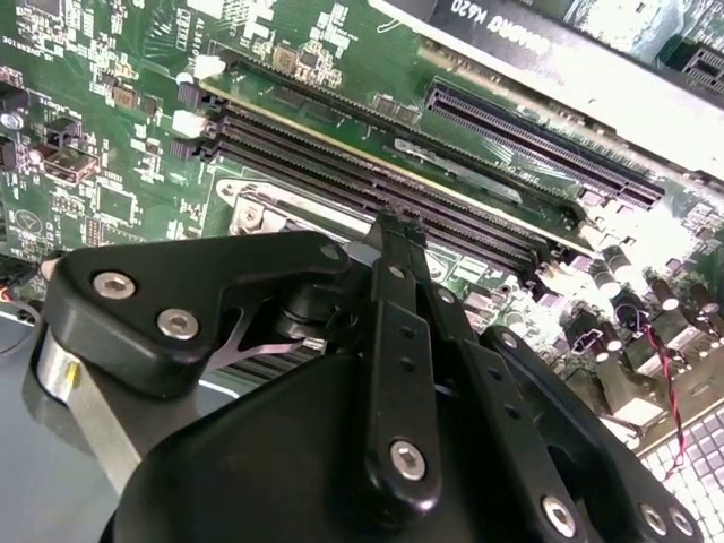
what depth is pixel (240, 274) at
Answer:
89 millimeters
camera to pixel (664, 203) distance pls
Answer:
167 millimeters
How far is it from pixel (596, 252) over to pixel (462, 503)?
Answer:
147 millimeters
pixel (299, 294) further from lens than pixel (432, 198)
Answer:
nope
Tell me how far into the scene pixel (462, 503) sits, measured from the camera.
Answer:
68 millimeters
quick q: pixel (330, 208) under 100 millimeters from the cam?
Answer:
nope
